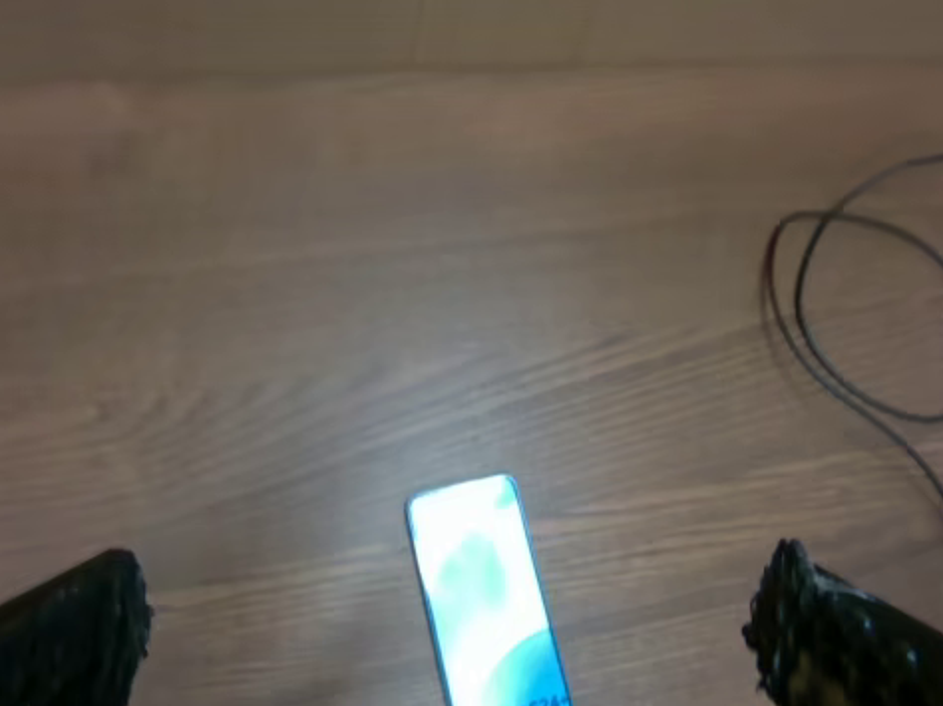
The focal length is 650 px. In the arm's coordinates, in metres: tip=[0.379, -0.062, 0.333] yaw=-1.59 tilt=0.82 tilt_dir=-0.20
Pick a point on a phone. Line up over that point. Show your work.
Phone: at (504, 679)
Where the gripper would land: (357, 593)
Gap right in the picture ≈ 0.093 m
Gap up in the picture ≈ -0.049 m
Picture right, in the arm's axes = (cos(yaw), sin(yaw)) = (cos(-1.59), sin(-1.59)) = (-0.019, -1.000)
Picture up, in the arm's axes = (-sin(yaw), cos(yaw)) = (1.000, -0.019)
Move = gap right × picture right + gap up × picture up = 0.093 × (-0.019, -1.000) + (-0.049) × (1.000, -0.019) = (-0.051, -0.092) m
Target = tip + move = (0.379, -0.062) + (-0.051, -0.092) = (0.328, -0.154) m
Length of the move = √((-0.051)² + (-0.092)²) = 0.105 m
Lined up to begin with (within 0.02 m)? 0.105 ≥ 0.02, so no
